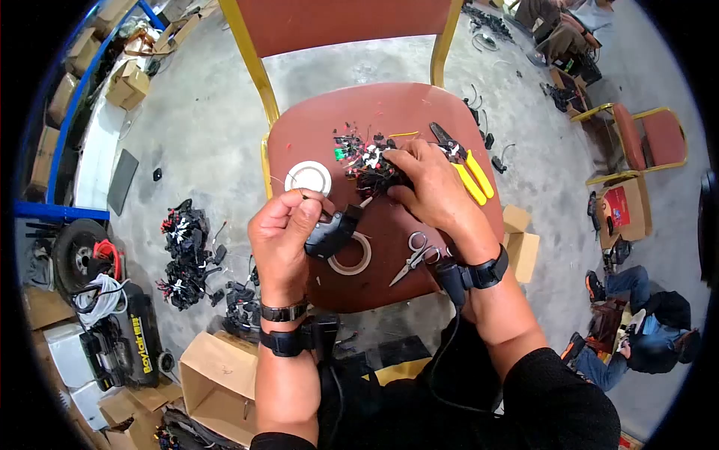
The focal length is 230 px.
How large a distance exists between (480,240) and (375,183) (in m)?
0.174

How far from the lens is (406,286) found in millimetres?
342

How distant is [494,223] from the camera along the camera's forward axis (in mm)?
361

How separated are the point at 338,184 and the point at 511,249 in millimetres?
798

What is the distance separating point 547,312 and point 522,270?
1.396 ft

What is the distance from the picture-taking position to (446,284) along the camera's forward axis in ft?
0.989

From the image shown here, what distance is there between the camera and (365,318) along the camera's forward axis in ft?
2.667

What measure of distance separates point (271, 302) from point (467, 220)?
0.254 metres

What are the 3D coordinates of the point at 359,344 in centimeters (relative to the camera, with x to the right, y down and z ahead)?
(-2.3, 43.4, 79.0)

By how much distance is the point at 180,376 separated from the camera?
0.453 meters

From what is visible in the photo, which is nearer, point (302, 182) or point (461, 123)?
point (302, 182)

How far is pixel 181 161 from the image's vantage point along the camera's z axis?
742mm

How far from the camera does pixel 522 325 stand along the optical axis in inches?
9.95

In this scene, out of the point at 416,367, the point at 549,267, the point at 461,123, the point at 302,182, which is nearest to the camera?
the point at 302,182

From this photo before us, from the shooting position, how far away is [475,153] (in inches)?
14.34

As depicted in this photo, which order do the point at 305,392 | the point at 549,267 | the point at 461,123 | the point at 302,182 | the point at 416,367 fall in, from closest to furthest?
the point at 305,392, the point at 302,182, the point at 461,123, the point at 416,367, the point at 549,267

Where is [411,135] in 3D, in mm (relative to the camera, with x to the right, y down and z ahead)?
(78, -157, 359)

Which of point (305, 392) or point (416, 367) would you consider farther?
point (416, 367)

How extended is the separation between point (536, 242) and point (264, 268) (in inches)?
35.17

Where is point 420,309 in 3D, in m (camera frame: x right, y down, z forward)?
(0.206, 0.302, 0.810)

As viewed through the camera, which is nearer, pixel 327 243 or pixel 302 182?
pixel 327 243

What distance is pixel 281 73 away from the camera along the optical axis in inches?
31.02

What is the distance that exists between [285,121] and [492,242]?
37.4 cm
